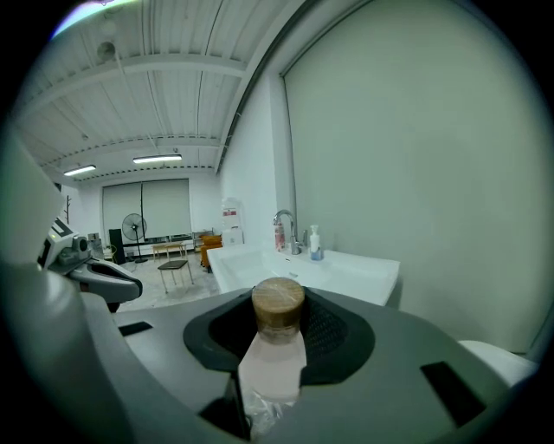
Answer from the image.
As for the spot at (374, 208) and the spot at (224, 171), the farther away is the spot at (224, 171).
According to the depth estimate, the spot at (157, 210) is 364cm from the camera.
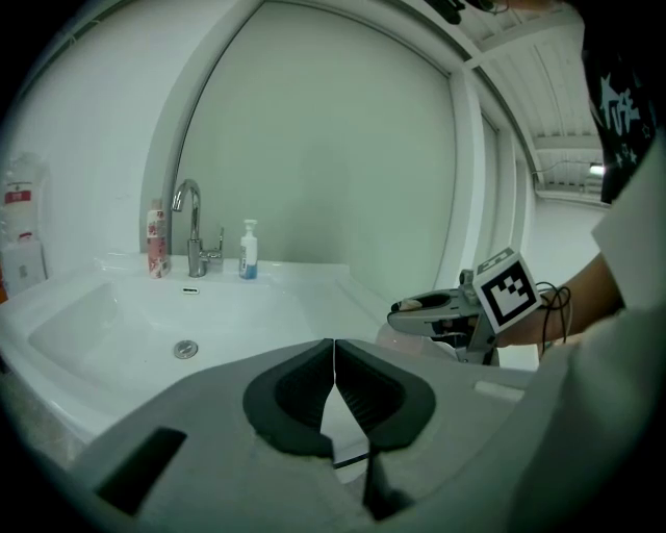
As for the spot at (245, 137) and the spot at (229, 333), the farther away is the spot at (245, 137).
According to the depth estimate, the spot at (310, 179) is 63cm from the camera.
